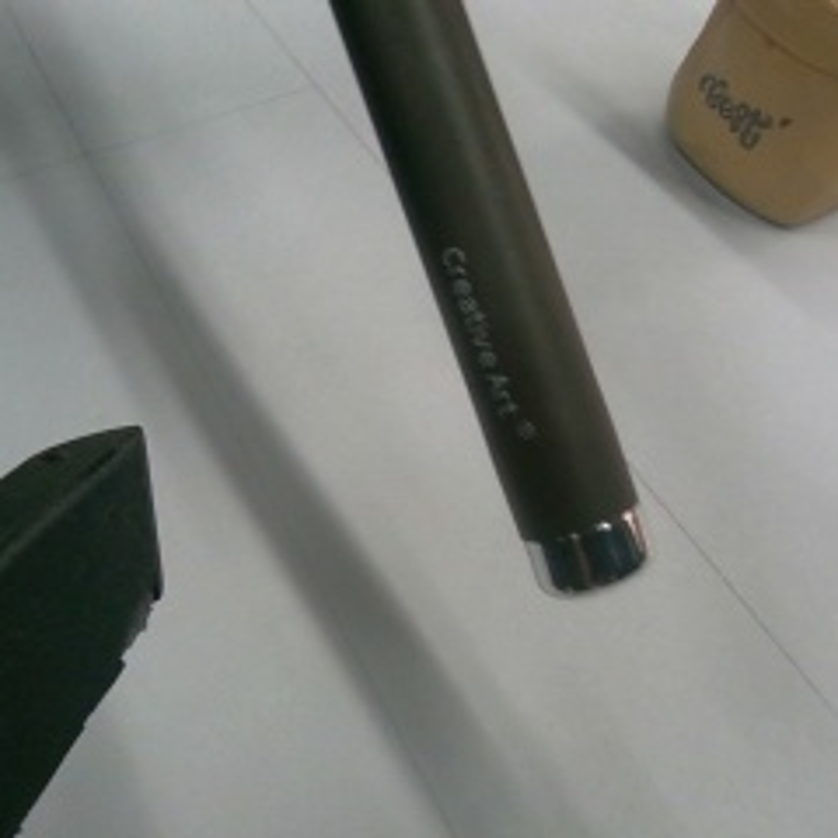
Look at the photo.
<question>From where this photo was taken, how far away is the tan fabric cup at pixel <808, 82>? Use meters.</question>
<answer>I'd estimate 0.233 meters.</answer>
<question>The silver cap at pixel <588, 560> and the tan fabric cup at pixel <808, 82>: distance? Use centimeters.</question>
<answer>roughly 20.0 centimeters</answer>
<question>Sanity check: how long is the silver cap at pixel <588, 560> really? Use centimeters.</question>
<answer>1.6 centimeters, roughly.</answer>
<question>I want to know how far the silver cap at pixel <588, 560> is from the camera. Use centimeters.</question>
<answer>I'd say 10.5 centimeters.</answer>
